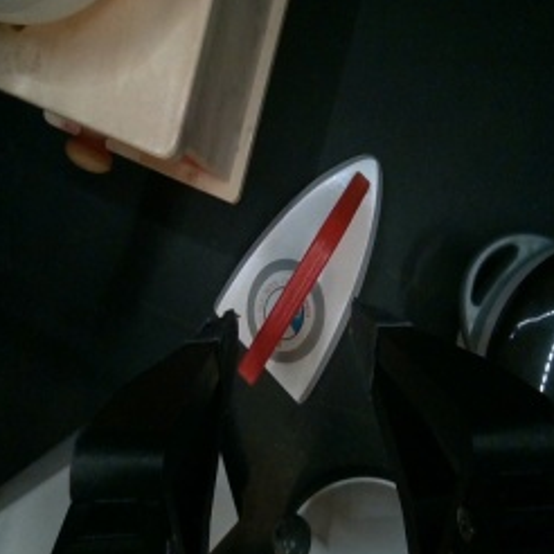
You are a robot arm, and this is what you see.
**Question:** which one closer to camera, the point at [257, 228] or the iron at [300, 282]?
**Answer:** The iron at [300, 282].

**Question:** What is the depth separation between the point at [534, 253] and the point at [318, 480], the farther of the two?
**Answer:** 2.3 inches.

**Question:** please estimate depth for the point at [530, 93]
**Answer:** 8.6 inches.

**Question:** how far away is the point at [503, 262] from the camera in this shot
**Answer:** 7.2 inches.

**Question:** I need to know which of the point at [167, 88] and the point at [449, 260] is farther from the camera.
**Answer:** The point at [449, 260].

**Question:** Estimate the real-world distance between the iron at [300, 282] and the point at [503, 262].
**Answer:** 4.2 inches.

